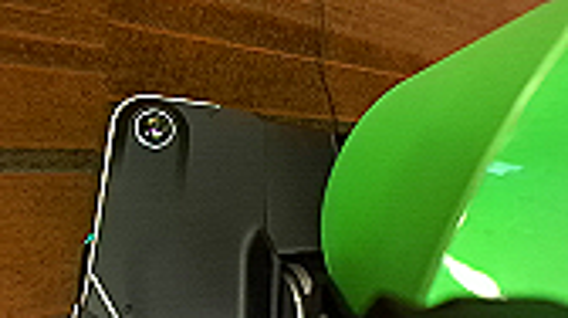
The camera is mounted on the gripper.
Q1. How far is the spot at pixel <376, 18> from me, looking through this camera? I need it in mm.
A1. around 1030 millimetres

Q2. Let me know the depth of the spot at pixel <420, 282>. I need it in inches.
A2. around 3.5 inches

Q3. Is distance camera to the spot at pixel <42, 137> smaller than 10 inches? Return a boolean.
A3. false

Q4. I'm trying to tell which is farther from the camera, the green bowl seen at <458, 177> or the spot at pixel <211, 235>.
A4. the spot at pixel <211, 235>

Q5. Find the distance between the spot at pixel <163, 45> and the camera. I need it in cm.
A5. around 74.5 centimetres

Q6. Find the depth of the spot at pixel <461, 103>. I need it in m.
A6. around 0.097 metres

